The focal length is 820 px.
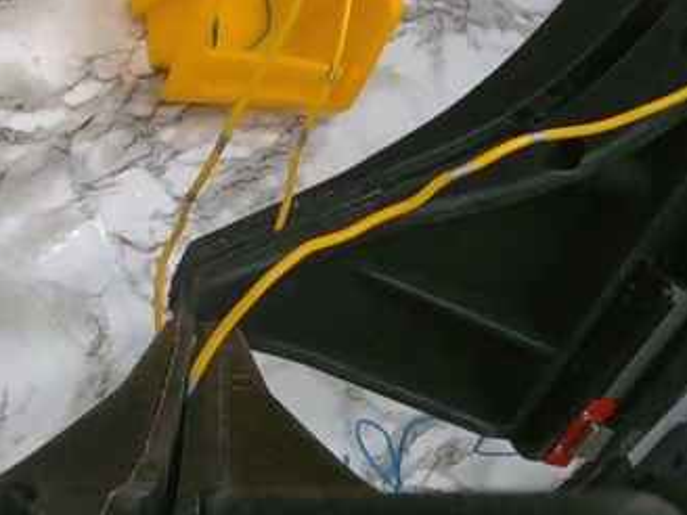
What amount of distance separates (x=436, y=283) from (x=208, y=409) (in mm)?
87

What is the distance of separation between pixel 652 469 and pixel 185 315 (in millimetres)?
545

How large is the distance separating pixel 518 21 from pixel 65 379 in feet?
1.545

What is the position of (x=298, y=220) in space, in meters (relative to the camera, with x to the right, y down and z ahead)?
(-0.009, -0.008, 0.168)

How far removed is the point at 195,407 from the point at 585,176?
0.096 meters

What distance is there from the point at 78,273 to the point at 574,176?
0.836ft

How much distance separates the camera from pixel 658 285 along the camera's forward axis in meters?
0.173

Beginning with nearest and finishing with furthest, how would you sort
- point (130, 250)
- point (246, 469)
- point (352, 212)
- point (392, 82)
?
point (246, 469) → point (352, 212) → point (130, 250) → point (392, 82)

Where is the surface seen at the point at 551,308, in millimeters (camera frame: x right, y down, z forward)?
(44, 11, 184)

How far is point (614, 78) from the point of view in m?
0.170

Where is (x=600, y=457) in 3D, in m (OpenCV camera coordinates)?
(0.056, 0.044, 0.190)

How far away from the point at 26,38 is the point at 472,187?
27.9cm

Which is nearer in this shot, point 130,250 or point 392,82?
point 130,250

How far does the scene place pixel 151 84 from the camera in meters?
0.409

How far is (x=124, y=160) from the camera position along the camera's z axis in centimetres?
38.8

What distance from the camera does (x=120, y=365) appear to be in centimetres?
36.2

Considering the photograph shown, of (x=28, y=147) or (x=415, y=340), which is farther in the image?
(x=28, y=147)

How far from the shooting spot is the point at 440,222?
17.1cm

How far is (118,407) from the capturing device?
0.099m

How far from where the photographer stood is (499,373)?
7.50 inches

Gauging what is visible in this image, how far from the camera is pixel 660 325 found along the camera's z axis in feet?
0.569

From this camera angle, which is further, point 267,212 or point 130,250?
point 130,250

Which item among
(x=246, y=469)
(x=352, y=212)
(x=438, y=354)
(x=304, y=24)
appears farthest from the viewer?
(x=304, y=24)
